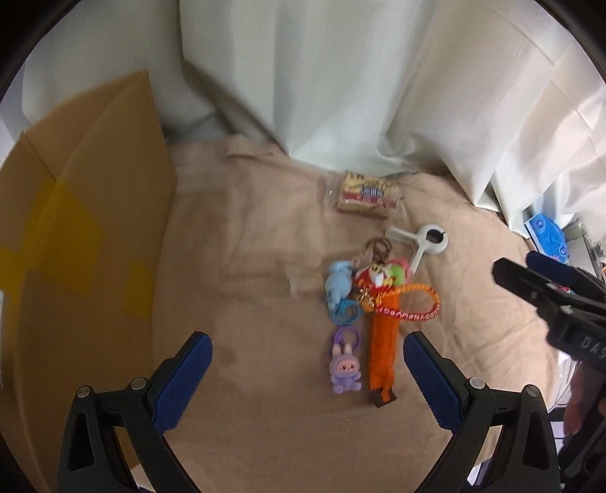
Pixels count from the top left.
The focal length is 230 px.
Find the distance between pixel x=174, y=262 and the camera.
about 23.1 cm
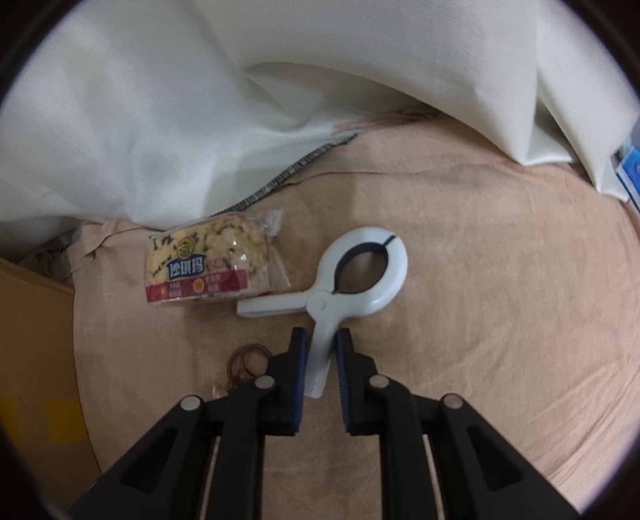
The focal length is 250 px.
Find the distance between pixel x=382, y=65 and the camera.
about 6.9 cm
